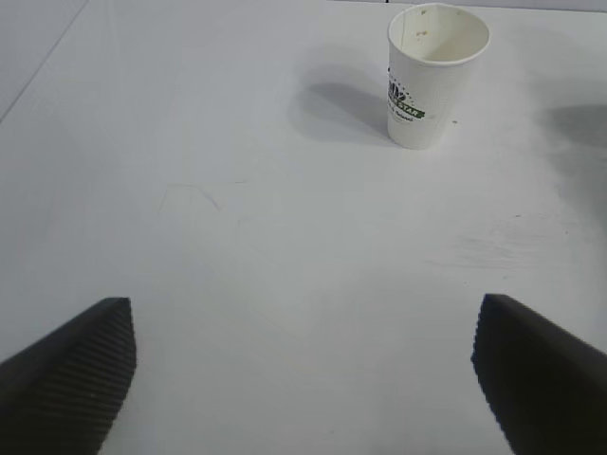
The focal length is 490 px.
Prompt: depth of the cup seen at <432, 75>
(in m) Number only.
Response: 0.388

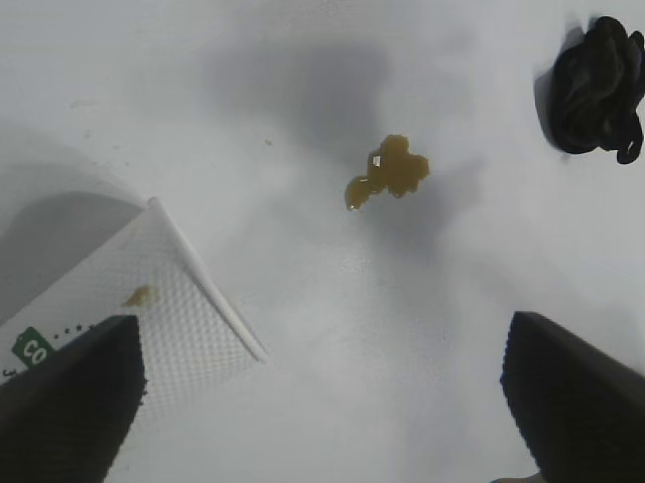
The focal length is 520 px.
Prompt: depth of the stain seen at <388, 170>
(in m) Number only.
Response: 0.317

